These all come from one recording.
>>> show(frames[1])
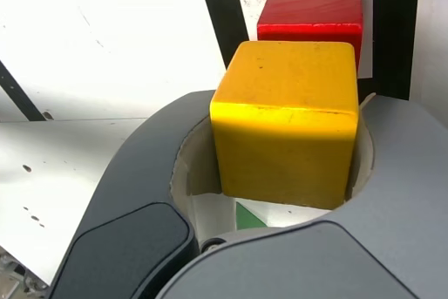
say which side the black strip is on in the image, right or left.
Left
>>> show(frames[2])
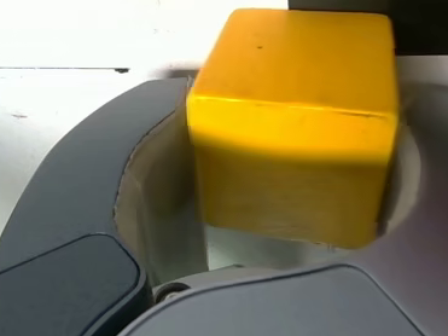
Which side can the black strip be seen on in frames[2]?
Right
